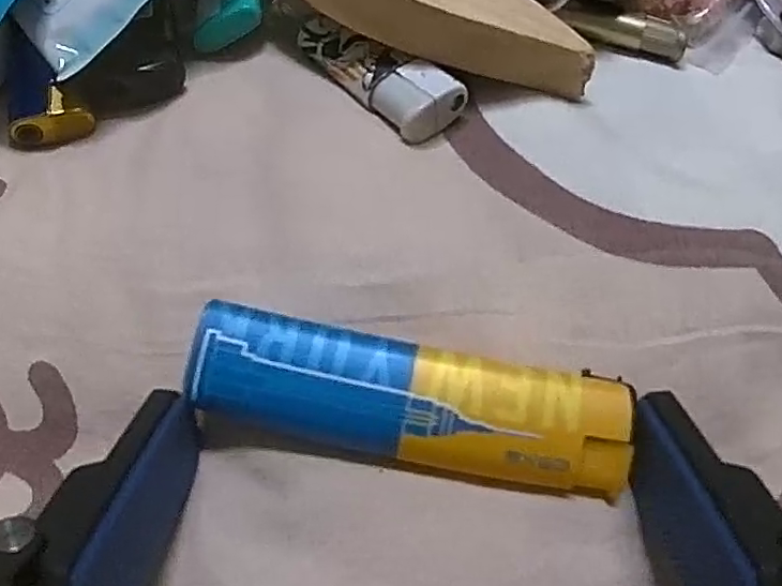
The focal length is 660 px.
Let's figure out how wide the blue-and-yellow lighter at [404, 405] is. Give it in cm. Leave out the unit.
2
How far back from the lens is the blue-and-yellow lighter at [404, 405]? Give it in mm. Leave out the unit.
105
